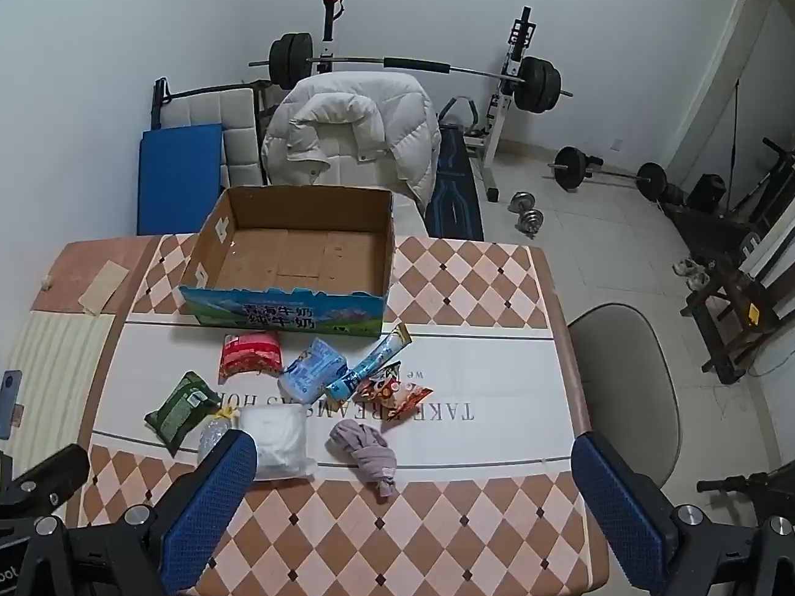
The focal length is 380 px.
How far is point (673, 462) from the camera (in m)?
0.409
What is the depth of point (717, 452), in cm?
124.0
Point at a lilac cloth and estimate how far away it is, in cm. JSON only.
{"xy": [363, 443], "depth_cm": 46.4}
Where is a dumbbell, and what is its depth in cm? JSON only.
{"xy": [524, 202], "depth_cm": 183.5}
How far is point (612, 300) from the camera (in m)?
1.645
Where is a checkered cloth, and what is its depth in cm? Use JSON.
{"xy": [302, 546], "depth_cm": 41.4}
